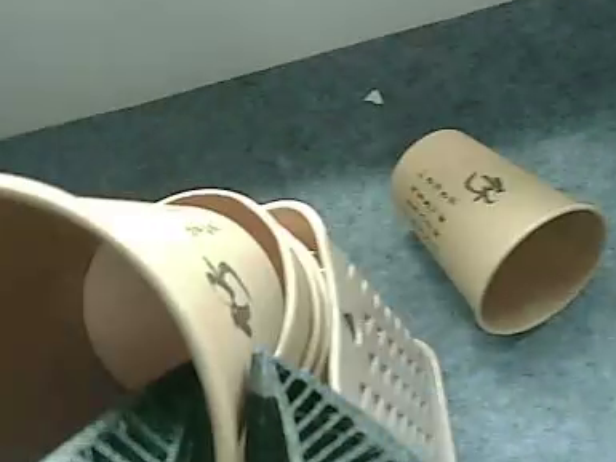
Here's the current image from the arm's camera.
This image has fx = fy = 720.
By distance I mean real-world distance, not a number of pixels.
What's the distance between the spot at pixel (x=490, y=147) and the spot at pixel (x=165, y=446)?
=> It comes to 33.8 cm.
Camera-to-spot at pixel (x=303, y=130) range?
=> Approximately 47.0 cm.
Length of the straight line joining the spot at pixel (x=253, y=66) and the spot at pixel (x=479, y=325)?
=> The distance is about 23.9 cm.
